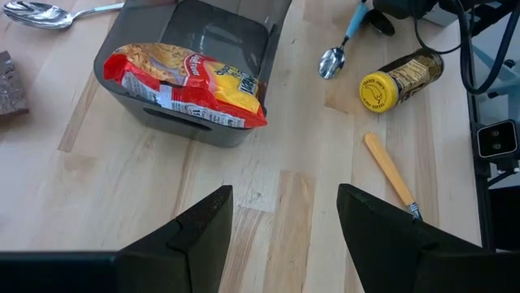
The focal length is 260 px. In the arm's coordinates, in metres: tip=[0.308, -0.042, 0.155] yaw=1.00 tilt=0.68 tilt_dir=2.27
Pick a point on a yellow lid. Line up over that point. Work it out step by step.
Yellow lid: at (378, 88)
Spot straight below the gripper: (233, 215)
Offset right in the picture ≈ 0.164 m
Offset up in the picture ≈ 0.148 m
Picture right, in the arm's axes = (cos(yaw), sin(yaw)) = (cos(1.00), sin(1.00)) = (0.540, 0.841)
Picture up, in the arm's axes = (-sin(yaw), cos(yaw)) = (-0.841, 0.540)
Move = offset right · picture right + offset up · picture up = 0.164 · (0.540, 0.841) + 0.148 · (-0.841, 0.540) = (-0.036, 0.218) m
Target = tip + move = (0.308, -0.042) + (-0.036, 0.218) = (0.272, 0.176) m
Distance to move = √((-0.036)² + 0.218²) = 0.221 m
Lined up before the move (within 0.02 m)? 0.221 ≥ 0.02, so no
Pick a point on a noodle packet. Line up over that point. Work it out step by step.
Noodle packet: at (197, 86)
Spot straight below the gripper: (233, 215)
Offset right in the picture ≈ -0.041 m
Offset up in the picture ≈ 0.081 m
Picture right, in the arm's axes = (cos(yaw), sin(yaw)) = (cos(1.00), sin(1.00)) = (0.540, 0.841)
Picture up, in the arm's axes = (-sin(yaw), cos(yaw)) = (-0.841, 0.540)
Move = offset right · picture right + offset up · picture up = -0.041 · (0.540, 0.841) + 0.081 · (-0.841, 0.540) = (-0.090, 0.009) m
Target = tip + move = (0.308, -0.042) + (-0.090, 0.009) = (0.218, -0.033) m
Distance to move = √((-0.090)² + 0.009²) = 0.090 m
Lined up before the move (within 0.02 m)? 0.090 ≥ 0.02, so no
